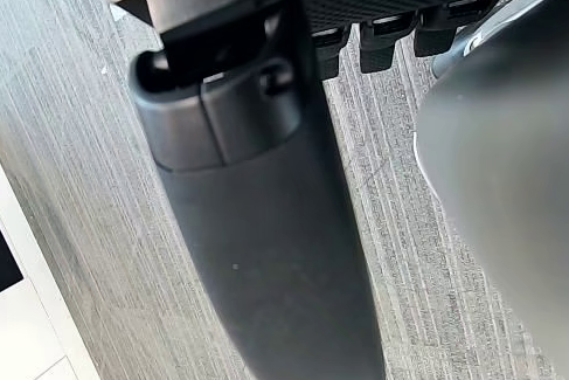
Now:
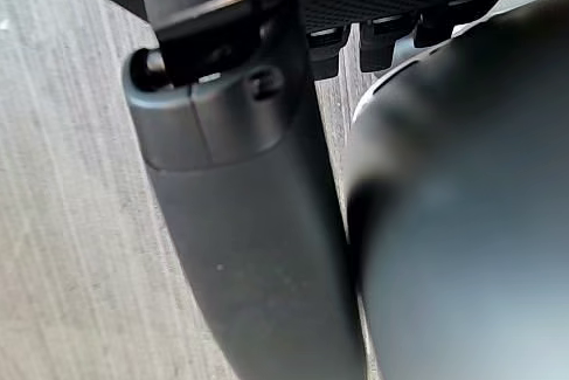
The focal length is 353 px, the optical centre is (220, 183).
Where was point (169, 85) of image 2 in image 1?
on the gripper
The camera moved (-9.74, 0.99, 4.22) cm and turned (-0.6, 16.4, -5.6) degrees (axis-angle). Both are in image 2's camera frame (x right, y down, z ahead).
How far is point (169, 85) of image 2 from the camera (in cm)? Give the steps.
In image 1: it moves with the camera, so can't triangulate
Depth: about 5.9 cm
